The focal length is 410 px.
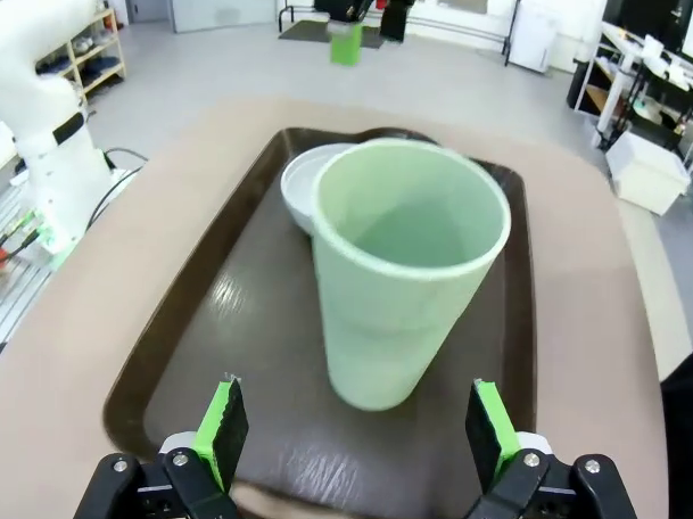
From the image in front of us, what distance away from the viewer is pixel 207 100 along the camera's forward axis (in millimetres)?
2365

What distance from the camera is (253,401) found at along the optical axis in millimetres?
275

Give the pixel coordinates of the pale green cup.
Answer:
[403, 264]

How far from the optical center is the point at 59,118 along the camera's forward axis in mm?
436

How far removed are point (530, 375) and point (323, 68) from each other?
283.8cm

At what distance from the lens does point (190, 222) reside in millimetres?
402

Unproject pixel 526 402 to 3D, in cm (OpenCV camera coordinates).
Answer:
(12.6, 9.9, 25.9)

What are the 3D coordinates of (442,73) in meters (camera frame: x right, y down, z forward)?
(0.695, -1.367, 2.768)

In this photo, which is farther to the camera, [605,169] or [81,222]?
[605,169]

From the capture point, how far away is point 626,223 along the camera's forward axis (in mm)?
1752

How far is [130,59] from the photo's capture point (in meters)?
2.972

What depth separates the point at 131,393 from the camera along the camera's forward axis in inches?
10.10

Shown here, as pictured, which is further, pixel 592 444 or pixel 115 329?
pixel 115 329

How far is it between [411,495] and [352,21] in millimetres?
327

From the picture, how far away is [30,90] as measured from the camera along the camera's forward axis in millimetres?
378

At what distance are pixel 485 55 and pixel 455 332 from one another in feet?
11.727

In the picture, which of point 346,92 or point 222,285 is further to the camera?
point 346,92

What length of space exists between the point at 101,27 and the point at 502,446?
3463mm
